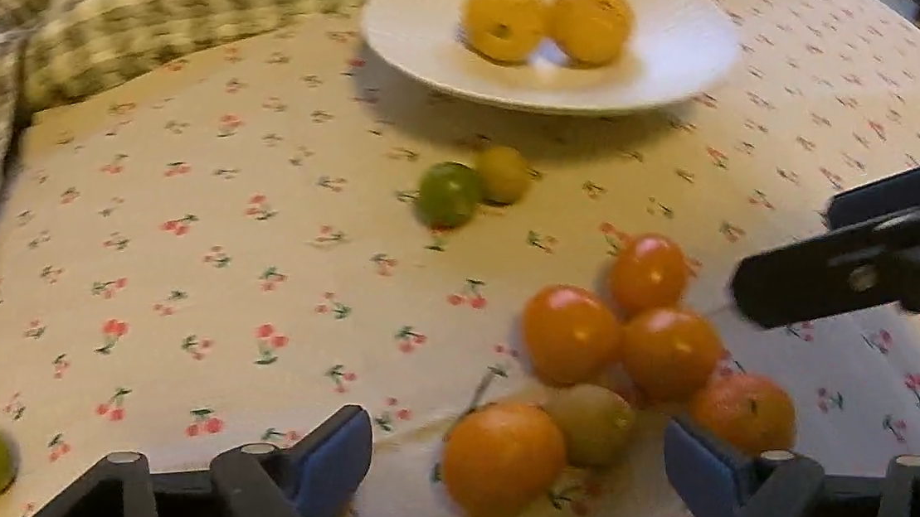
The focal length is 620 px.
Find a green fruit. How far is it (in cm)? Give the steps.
Location: (450, 195)
Edge pixels: (417, 195), (482, 195)
Size in the image = 482 - 417 = 65 px
Physical size ≈ 2.8 cm
Distance = focal length * physical size / size in the image = 620 * 2.8 / 65 = 26.7 cm
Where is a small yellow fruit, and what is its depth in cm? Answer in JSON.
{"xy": [504, 16], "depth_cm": 32.4}
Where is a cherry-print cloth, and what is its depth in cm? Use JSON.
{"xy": [214, 263], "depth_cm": 25.2}
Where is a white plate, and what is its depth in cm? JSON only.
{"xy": [684, 42], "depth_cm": 33.8}
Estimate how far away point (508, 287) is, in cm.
25.2
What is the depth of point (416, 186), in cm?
28.9
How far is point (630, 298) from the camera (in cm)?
23.2
